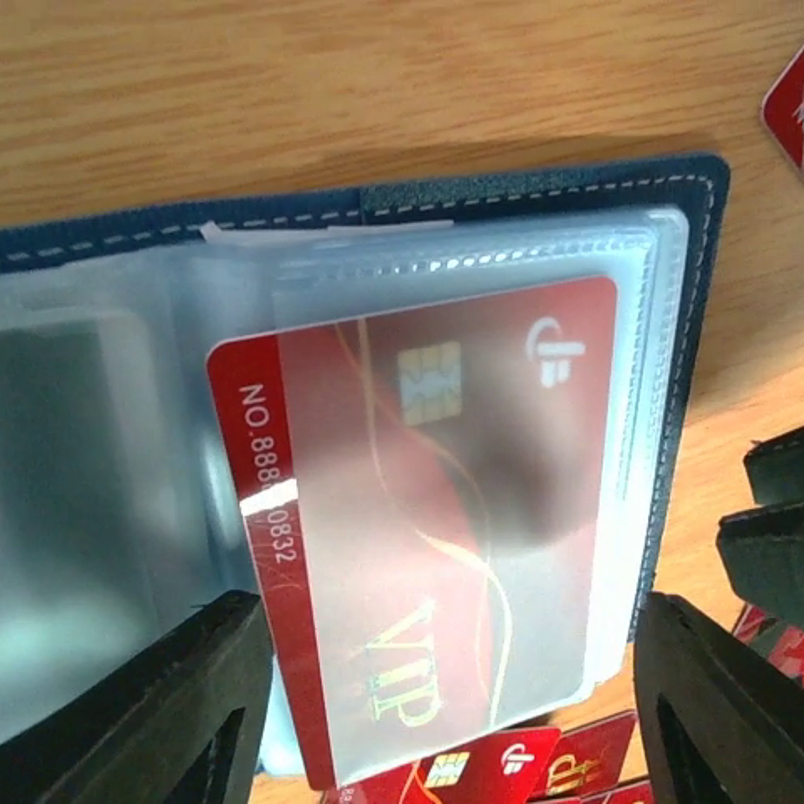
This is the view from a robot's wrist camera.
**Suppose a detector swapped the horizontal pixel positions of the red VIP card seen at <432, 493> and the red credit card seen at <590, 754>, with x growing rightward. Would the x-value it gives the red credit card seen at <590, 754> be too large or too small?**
Too small

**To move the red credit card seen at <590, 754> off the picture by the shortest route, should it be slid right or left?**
Right

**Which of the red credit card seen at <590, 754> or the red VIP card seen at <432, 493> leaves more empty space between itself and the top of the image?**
The red credit card

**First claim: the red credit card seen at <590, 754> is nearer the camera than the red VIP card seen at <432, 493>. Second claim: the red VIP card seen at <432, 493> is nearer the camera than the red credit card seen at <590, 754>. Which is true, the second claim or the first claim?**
The second claim

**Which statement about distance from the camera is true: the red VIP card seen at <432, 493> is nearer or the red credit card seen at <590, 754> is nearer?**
The red VIP card is nearer

